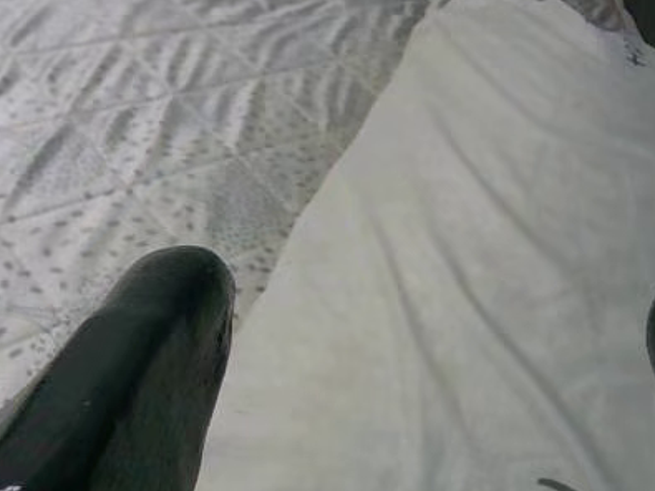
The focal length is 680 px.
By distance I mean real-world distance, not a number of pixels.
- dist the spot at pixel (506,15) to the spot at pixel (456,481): 450 millimetres
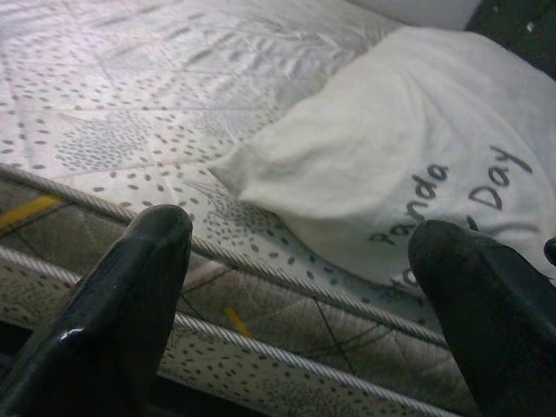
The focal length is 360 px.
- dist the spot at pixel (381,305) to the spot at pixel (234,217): 155 millimetres
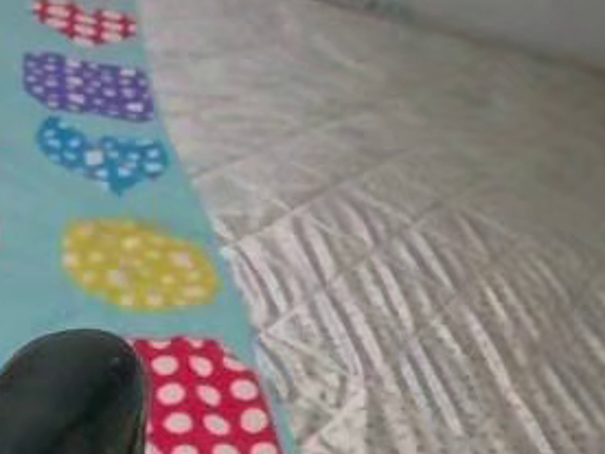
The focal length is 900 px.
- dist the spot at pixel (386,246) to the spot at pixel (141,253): 260 millimetres
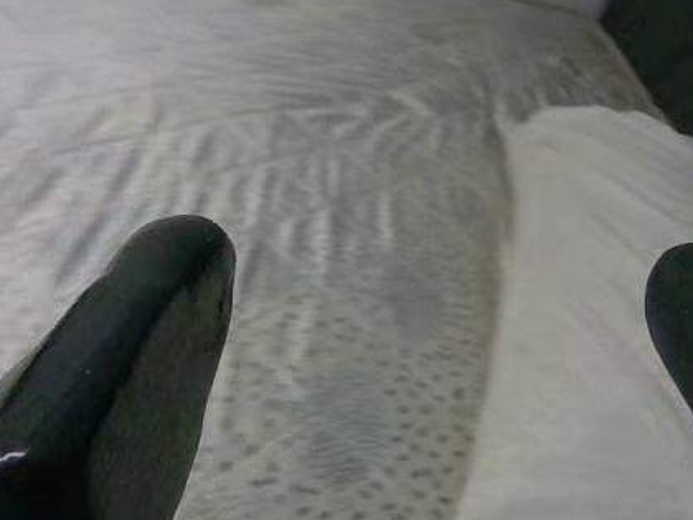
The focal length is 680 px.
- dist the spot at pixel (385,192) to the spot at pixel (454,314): 192 millimetres
